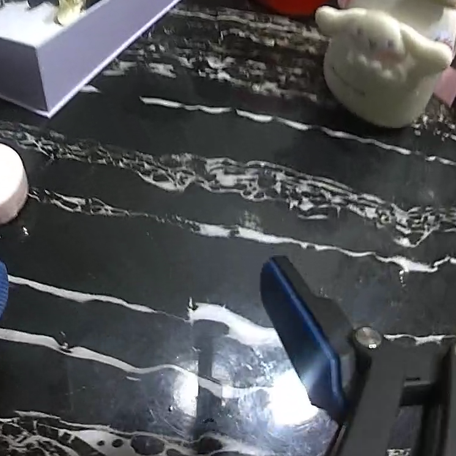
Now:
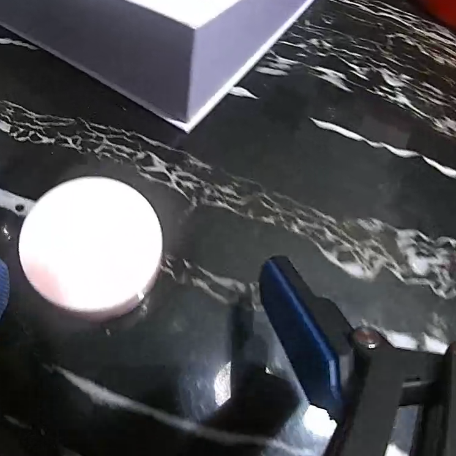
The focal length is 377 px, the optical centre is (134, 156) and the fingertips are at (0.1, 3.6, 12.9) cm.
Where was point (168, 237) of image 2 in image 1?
[33, 177]
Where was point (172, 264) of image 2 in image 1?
[37, 192]
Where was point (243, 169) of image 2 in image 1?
[87, 134]
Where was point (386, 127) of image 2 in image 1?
[205, 95]
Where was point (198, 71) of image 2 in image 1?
[45, 75]
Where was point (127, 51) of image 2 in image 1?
[6, 71]
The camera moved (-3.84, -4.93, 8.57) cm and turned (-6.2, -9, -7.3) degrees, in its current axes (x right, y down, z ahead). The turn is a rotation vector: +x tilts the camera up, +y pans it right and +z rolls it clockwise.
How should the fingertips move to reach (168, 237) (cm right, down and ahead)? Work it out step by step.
In image 1: (33, 177)
Lens distortion: small
With the camera's turn undone = (33, 177) rotated by (6.2, 9, 7.3) degrees = (95, 127)
Disparity in y = 127 - 237 = -110 px
Pixels from centre = 127 - 156 = -29 px
Depth = (focal length * move down - pixels from centre * move ahead) / disparity = (377 * (-4.93) - (-29) * 8.57) / (-110) = (-1858.61 - (-248.53)) / (-110) = -1610.08 / (-110) = 14.6 cm
Right of the camera = (x - centre x) * depth / focal length = (168 - 134) * 14.6 / 377 = 1.3 cm
Down from the camera = (y - centre y) * depth / focal length = (237 - 156) * 14.6 / 377 = 3.1 cm
Offset = (right, down, depth) - fingertips = (1.3, 3.1, 14.6) - (0.1, 3.6, 12.9) = (1.2, -0.5, 1.7) cm
Between the fingers? no
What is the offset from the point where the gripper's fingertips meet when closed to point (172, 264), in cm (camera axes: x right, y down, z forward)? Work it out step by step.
In image 1: (37, 192)
Lens distortion: small
With the camera's turn undone = (37, 192) rotated by (6.2, 9, 7.3) degrees = (97, 142)
Disparity in y = 142 - 264 = -122 px
Pixels from centre = 142 - 156 = -14 px
Depth = (focal length * move down - pixels from centre * move ahead) / disparity = (377 * (-4.93) - (-14) * 8.57) / (-122) = (-1858.61 - (-119.98)) / (-122) = -1738.63 / (-122) = 14.3 cm
Right of the camera = (x - centre x) * depth / focal length = (172 - 134) * 14.3 / 377 = 1.4 cm
Down from the camera = (y - centre y) * depth / focal length = (264 - 156) * 14.3 / 377 = 4.1 cm
Offset = (right, down, depth) - fingertips = (1.4, 4.1, 14.3) - (0.1, 3.6, 12.9) = (1.3, 0.5, 1.4) cm
Between the fingers? maybe
